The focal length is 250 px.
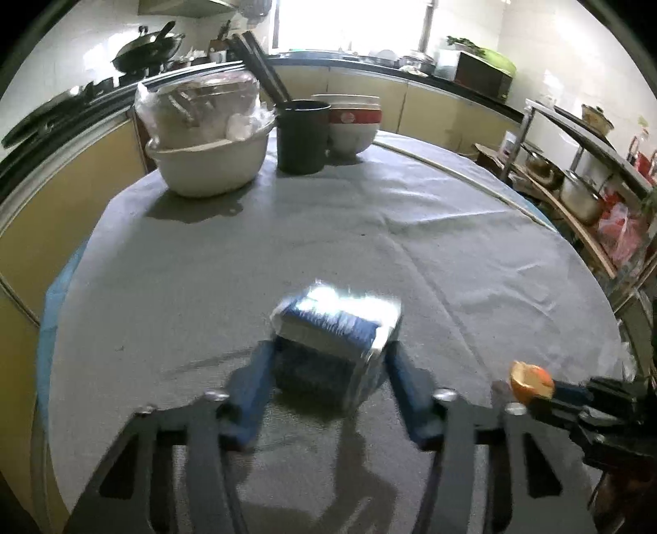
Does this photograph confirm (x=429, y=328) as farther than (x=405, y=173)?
No

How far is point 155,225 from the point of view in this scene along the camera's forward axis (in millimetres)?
250

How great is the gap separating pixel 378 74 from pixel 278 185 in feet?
3.986

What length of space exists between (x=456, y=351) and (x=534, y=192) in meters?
1.154

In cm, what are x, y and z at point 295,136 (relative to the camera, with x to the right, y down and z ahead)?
(-4.5, -19.9, 30.4)

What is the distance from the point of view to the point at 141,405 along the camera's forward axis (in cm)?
13.1

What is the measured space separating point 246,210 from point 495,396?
318 mm

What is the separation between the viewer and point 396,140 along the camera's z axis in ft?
1.664

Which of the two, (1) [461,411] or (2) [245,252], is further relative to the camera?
(2) [245,252]

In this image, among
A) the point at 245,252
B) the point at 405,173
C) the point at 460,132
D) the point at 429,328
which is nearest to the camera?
the point at 429,328

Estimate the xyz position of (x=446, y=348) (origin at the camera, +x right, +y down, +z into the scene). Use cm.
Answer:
(9.8, 5.6, 18.9)

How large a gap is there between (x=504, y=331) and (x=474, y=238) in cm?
14.1

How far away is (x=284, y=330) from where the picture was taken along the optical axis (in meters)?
0.117

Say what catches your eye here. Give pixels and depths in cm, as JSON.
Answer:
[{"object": "bagged pot", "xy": [210, 140], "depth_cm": 22.3}, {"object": "peel", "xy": [532, 382], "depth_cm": 13.1}, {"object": "grey tablecloth", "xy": [288, 255], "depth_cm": 23.8}]

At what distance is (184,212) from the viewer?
269 mm

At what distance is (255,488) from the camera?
113 mm

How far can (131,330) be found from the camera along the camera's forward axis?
0.166 metres

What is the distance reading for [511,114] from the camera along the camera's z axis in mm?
1020
